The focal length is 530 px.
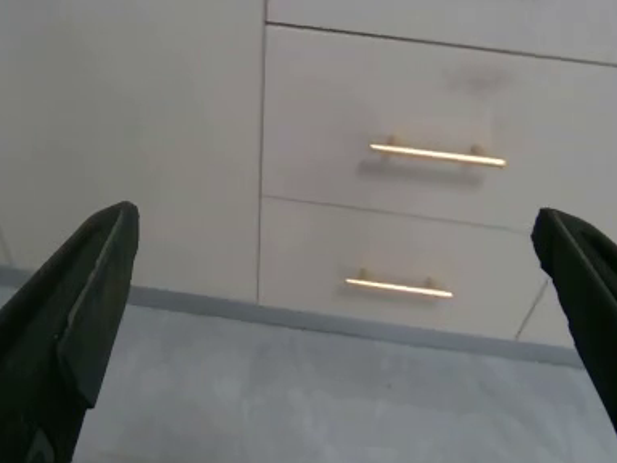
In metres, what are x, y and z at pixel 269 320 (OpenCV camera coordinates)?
(-0.064, 0.145, 0.853)

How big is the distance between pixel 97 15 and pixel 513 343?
0.744 meters

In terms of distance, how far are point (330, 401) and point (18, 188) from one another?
1.748ft

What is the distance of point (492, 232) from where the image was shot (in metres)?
0.700

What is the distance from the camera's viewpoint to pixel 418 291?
0.770 metres

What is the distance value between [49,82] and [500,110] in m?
0.515

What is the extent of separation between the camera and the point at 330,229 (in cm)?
72.1

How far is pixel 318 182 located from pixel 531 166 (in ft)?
0.836

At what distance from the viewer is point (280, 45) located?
55.1cm

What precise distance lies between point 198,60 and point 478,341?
0.597m

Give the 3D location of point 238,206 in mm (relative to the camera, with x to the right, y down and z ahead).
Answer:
(-94, -34, 708)

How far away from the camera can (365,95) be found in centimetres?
58.1

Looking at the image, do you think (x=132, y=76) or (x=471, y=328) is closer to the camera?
(x=132, y=76)

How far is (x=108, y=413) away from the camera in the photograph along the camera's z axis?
2.390ft

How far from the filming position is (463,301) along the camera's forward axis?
2.631ft

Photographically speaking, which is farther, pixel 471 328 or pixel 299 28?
pixel 471 328

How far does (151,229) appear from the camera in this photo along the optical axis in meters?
0.754

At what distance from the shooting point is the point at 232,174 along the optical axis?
2.208 ft

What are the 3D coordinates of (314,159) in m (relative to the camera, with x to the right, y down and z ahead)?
(0.007, -0.088, 0.646)

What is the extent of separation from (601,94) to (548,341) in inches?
17.11
